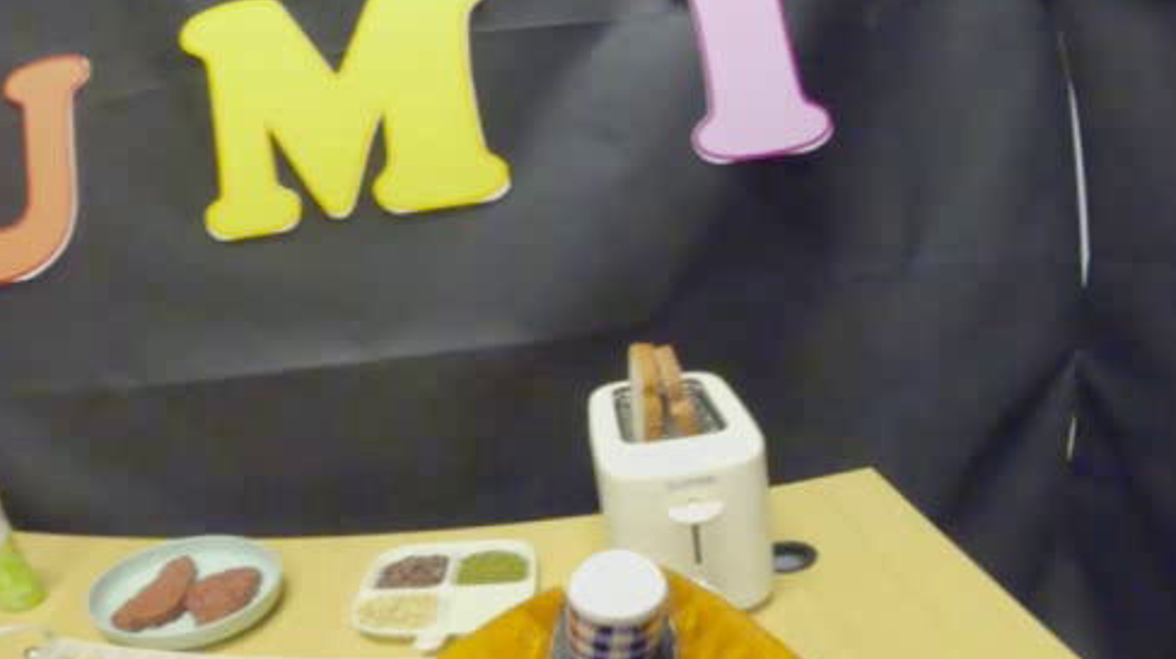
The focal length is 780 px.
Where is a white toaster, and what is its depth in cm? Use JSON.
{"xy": [682, 483], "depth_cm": 53.2}
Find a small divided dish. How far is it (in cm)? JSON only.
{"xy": [435, 585], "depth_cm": 62.4}
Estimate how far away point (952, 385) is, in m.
0.915
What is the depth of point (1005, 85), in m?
0.854
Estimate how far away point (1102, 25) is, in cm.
74.9
